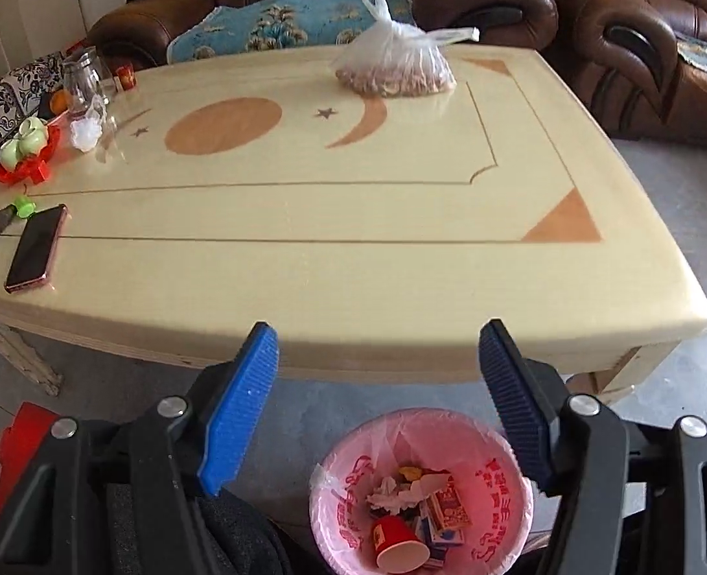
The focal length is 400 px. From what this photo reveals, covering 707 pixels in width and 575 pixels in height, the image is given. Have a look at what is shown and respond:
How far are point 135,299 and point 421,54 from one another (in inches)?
22.08

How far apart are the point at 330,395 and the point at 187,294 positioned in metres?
0.482

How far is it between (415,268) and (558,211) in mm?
194

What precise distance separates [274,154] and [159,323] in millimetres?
289

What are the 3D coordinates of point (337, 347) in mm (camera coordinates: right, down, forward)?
(-14, 52, 342)

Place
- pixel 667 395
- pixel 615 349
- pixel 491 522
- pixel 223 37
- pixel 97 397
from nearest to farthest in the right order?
pixel 615 349, pixel 491 522, pixel 667 395, pixel 97 397, pixel 223 37

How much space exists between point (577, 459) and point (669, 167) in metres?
1.698

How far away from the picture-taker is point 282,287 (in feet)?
1.244

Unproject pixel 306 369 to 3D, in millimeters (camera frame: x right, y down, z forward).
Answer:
(-45, 78, 368)

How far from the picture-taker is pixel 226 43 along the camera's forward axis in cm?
117.4

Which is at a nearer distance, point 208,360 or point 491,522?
point 208,360

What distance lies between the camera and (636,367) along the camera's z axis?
38.7 cm

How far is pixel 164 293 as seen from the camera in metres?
0.385

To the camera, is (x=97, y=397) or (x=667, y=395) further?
(x=97, y=397)

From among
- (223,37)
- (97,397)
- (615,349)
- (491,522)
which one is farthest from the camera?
(223,37)

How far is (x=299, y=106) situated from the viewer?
61.8 centimetres

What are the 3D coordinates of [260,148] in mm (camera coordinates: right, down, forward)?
(-137, -197, 541)

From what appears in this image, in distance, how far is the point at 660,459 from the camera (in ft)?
0.202

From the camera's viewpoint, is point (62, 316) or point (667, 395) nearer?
point (62, 316)

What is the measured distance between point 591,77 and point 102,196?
1520 millimetres

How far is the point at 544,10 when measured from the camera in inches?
37.00

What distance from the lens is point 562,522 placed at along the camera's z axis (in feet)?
0.169

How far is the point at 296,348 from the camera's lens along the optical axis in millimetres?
348
